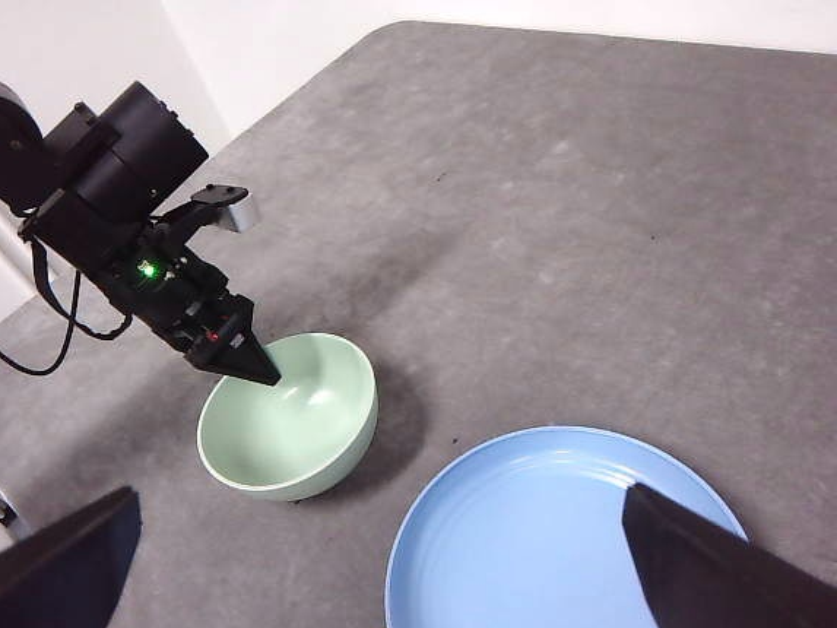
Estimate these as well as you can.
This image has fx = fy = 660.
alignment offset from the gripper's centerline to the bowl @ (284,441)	7.5 centimetres to the left / 18.0 centimetres down
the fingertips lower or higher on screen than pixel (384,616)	higher
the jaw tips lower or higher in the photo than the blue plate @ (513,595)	higher
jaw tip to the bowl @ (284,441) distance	39.6 centimetres
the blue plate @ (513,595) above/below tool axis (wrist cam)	20.1 centimetres down
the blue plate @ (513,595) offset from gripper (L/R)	7.6 centimetres to the right
